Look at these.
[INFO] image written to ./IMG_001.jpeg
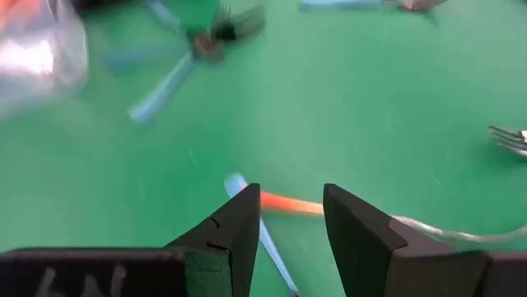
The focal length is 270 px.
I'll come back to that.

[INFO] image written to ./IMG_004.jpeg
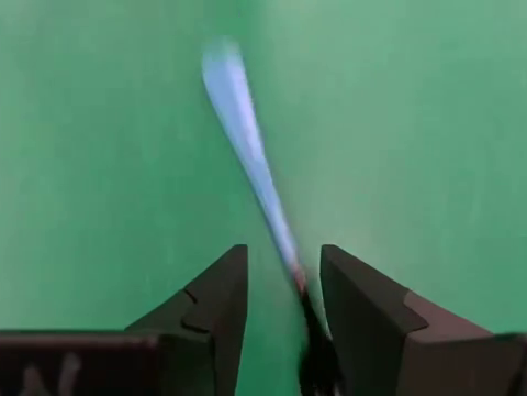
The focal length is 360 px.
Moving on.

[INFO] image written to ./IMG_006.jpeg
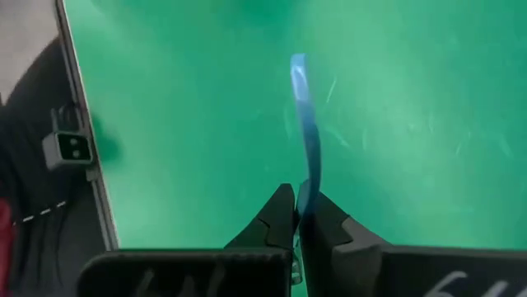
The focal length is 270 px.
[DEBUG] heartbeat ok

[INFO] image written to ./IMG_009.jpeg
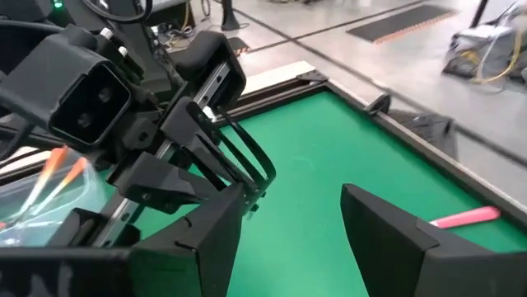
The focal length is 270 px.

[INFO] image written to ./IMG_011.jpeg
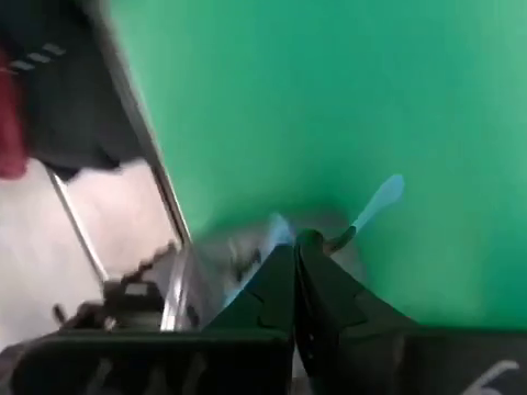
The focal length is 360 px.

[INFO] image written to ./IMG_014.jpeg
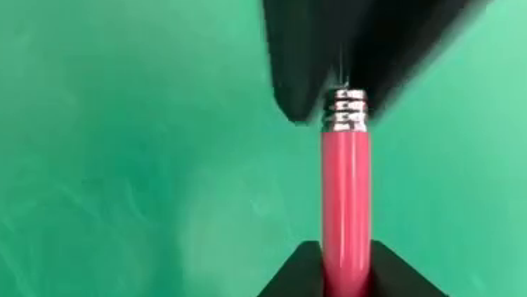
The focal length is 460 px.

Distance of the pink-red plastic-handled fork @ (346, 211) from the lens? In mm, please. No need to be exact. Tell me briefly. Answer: About 88 mm from the camera.
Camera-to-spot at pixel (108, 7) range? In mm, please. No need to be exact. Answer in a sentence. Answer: The camera is 183 mm from the spot at pixel (108, 7).
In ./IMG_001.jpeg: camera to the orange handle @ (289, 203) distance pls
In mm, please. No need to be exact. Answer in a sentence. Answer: The camera is 216 mm from the orange handle @ (289, 203).
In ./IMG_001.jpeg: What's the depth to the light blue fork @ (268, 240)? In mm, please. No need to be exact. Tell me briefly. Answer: Roughly 203 mm.
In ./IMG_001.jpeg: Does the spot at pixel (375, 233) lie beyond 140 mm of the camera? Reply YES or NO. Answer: NO
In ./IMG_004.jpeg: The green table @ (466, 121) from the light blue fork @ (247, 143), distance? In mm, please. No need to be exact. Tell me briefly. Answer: Roughly 93 mm in a straight line.
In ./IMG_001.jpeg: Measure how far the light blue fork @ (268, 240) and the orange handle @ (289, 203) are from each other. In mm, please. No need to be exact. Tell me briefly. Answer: Somewhere around 34 mm.
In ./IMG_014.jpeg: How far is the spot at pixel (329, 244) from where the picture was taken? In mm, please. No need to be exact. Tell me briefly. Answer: 89 mm or so.
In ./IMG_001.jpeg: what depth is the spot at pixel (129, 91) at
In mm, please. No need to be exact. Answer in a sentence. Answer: Its depth is about 304 mm.
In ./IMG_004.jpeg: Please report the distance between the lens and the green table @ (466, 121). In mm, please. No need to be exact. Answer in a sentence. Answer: I'd estimate 153 mm.
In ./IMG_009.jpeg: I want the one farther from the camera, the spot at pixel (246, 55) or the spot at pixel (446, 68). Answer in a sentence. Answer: The spot at pixel (246, 55) sits farther back.
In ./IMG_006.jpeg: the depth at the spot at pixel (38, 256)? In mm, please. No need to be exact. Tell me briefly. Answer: Roughly 451 mm from the viewpoint.
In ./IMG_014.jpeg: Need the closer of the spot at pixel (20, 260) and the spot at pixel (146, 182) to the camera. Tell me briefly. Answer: The spot at pixel (20, 260), by the look of it.
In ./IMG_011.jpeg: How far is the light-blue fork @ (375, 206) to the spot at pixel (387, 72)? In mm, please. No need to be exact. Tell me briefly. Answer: Around 117 mm.
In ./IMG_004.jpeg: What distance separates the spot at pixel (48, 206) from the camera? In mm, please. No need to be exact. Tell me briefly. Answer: Approximately 140 mm.
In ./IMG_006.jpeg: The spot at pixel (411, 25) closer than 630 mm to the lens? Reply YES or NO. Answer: YES
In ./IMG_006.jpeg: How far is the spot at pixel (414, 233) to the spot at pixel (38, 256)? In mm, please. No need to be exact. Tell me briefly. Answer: Estimated: 576 mm.
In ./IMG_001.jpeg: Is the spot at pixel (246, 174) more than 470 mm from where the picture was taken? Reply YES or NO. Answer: NO
